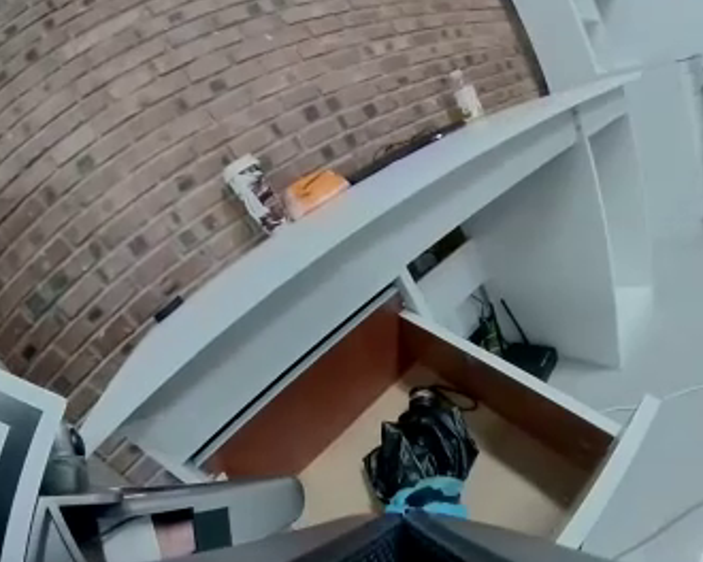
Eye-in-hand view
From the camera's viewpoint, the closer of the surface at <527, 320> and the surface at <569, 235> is the surface at <569, 235>.
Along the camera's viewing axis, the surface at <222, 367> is 10.9 inches out.
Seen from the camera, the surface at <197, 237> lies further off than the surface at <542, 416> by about 20.4 inches.
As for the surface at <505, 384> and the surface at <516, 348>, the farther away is the surface at <516, 348>.
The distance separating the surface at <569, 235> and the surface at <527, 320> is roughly 13.8 inches.
